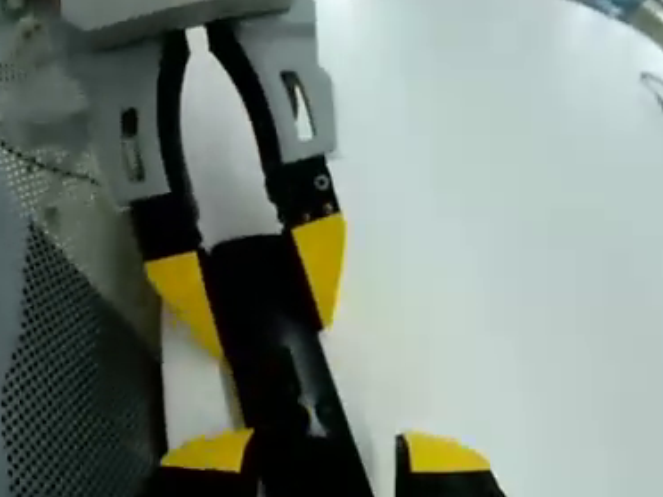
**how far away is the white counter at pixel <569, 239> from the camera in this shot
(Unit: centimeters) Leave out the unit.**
19.8

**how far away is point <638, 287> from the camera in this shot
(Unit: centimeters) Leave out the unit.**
18.3

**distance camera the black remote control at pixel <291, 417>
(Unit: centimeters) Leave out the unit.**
11.9

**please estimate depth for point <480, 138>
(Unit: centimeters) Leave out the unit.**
24.2

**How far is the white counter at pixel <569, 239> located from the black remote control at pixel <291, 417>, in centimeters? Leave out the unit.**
18.9

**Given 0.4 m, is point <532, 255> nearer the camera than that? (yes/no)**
Yes.

